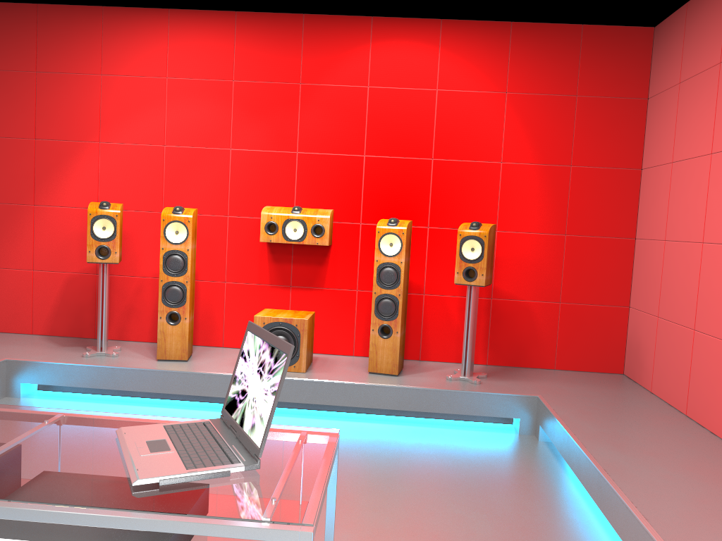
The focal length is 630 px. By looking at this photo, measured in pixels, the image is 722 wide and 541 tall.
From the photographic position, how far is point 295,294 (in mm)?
4705

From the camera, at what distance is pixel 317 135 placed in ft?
15.1

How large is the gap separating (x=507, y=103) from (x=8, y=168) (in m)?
3.77

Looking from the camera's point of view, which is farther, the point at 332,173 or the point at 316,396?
the point at 332,173

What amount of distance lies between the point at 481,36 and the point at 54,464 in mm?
4060

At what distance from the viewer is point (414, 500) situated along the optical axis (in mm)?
2874

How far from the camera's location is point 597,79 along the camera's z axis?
4466 millimetres

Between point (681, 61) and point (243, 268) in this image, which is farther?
point (243, 268)

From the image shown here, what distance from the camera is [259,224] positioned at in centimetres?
468

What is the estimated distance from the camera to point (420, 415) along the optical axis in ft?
13.5

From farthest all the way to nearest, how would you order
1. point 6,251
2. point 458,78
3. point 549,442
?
1. point 6,251
2. point 458,78
3. point 549,442

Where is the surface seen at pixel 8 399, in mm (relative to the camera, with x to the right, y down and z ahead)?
(-2273, 829, 4028)

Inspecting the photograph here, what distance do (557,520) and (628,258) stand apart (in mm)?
2403

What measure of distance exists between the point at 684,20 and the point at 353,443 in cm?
333

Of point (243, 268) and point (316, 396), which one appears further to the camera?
point (243, 268)

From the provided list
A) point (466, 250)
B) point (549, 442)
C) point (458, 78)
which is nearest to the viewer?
point (549, 442)

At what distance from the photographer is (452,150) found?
4.56 metres

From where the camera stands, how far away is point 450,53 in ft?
14.8

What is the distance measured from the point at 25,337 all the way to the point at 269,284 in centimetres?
190

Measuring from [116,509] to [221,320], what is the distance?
361 cm

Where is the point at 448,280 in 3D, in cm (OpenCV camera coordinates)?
(64, 7, 463)

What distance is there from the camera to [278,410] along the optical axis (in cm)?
411

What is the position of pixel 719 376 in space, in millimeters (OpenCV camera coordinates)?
(1877, 556, 3273)
